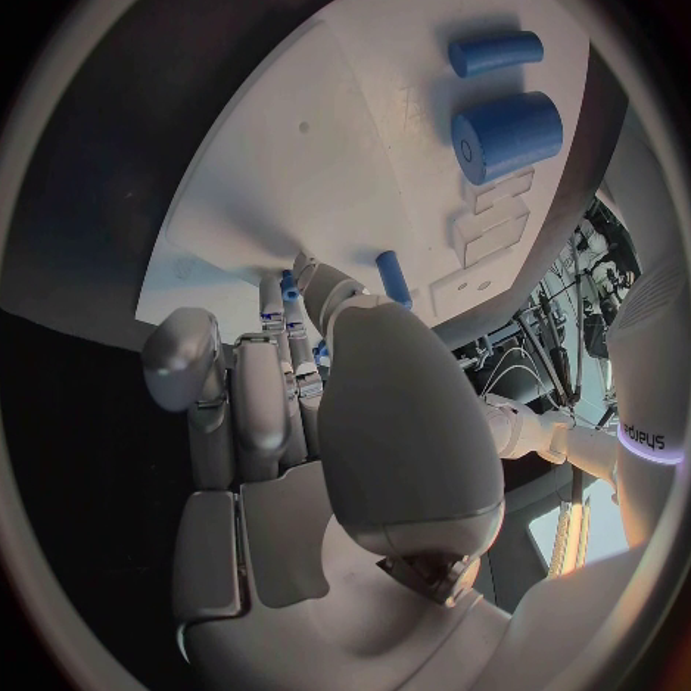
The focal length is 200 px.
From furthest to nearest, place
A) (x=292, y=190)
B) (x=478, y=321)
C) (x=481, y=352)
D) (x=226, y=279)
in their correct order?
(x=481, y=352) > (x=478, y=321) > (x=226, y=279) > (x=292, y=190)

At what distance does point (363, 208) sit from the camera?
0.363 ft

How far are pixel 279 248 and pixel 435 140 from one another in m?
0.11

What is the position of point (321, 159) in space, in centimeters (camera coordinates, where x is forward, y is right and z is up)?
(8.0, -1.1, 7.2)

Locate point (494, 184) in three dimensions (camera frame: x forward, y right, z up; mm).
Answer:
(96, 102, 87)

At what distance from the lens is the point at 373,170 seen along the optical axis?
0.297ft

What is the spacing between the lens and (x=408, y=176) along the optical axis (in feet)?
0.32

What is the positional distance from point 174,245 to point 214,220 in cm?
3.2

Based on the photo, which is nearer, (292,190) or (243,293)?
(292,190)

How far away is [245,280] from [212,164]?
7.6 centimetres

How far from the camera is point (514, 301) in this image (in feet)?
1.30

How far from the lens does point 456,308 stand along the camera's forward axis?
0.992ft

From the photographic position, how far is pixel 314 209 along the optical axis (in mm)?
103

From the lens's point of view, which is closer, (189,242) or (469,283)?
(189,242)

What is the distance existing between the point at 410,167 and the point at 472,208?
5.9 centimetres

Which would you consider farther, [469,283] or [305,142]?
[469,283]

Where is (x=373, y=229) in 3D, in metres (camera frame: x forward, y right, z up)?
(0.127, 0.020, 0.064)

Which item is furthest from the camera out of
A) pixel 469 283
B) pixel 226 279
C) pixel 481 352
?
pixel 481 352

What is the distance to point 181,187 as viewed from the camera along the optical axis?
0.06 m

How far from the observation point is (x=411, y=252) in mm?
160

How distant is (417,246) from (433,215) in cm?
2.9

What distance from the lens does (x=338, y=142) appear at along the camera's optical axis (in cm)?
7.4
